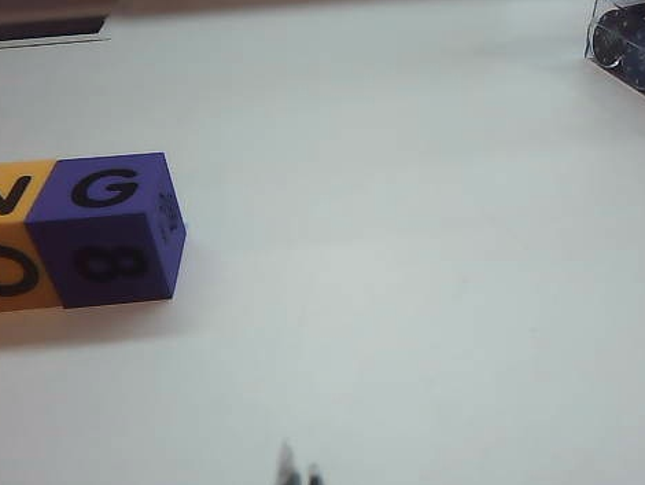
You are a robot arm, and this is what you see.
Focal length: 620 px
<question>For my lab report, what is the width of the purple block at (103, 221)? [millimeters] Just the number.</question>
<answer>70</answer>
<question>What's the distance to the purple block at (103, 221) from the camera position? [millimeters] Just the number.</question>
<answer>267</answer>
